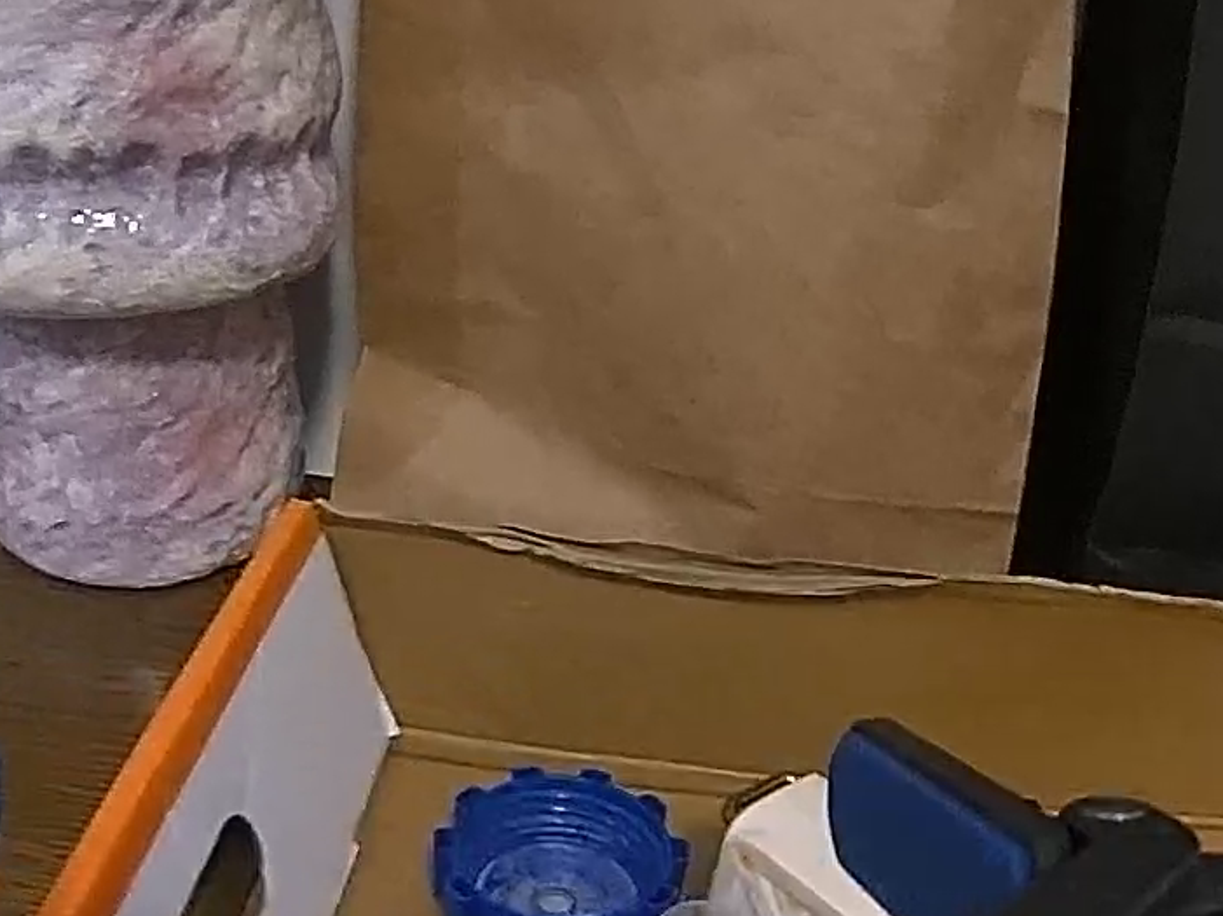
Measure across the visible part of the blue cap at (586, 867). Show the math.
Real size ~ 5.4 cm
Edges: (433, 839), (682, 885)
Size in the image = sqrt((682 - 433)**2 + (885 - 839)**2) = 253 px
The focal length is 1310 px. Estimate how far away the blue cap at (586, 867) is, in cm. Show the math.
Depth = focal length * real size / size in the image = 1310 * 5.4 / 253 = 28.0 cm
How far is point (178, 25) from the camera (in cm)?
31.8
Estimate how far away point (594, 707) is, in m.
0.31
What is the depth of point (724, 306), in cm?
34.9
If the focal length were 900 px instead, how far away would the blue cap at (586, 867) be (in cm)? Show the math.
Depth = focal length * real size / size in the image = 900 * 5.4 / 253 = 19.2 cm
